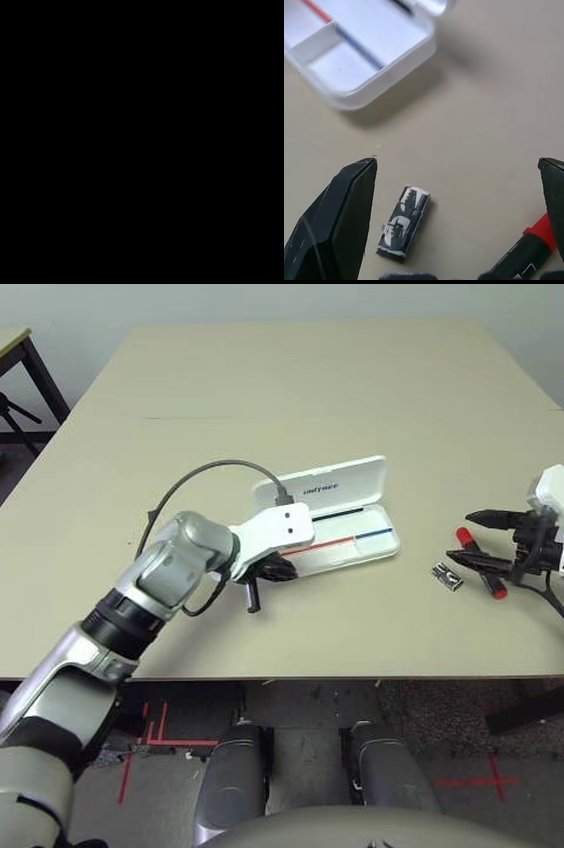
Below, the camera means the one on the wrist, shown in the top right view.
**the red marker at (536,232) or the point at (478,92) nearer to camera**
the red marker at (536,232)

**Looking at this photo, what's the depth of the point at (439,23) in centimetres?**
approximately 25.8 centimeters

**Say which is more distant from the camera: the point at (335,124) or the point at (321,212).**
the point at (335,124)

